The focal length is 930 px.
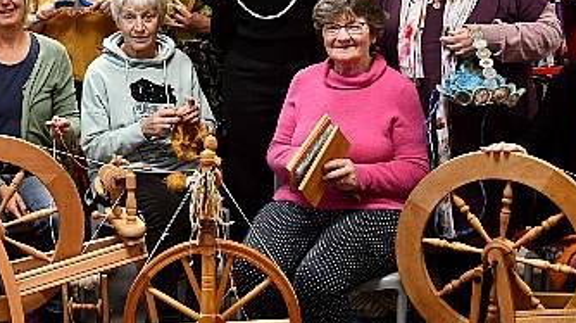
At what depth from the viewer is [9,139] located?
2.41 metres

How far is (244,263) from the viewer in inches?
99.3

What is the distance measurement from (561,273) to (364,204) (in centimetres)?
53

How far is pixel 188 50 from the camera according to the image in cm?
321

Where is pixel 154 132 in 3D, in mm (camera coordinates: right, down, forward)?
(-395, -86, 2715)

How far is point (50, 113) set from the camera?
9.52ft

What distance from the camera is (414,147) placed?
263 cm

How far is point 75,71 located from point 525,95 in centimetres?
153

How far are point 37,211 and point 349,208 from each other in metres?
0.90

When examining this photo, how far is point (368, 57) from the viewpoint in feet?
8.76

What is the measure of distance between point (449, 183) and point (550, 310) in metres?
0.37

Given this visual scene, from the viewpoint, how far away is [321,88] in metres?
2.67

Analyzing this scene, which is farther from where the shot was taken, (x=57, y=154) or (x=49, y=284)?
(x=57, y=154)

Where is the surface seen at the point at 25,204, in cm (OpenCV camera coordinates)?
(-81, 14, 279)

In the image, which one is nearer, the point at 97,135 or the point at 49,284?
the point at 49,284

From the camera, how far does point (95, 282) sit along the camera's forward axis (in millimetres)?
2908

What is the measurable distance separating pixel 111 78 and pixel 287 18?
0.59 meters

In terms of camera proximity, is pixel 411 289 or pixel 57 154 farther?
pixel 57 154

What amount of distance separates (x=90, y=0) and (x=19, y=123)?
2.07 feet

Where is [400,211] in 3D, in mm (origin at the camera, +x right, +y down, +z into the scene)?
(299, 132, 2560)

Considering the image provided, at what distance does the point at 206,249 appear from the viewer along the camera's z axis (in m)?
2.05
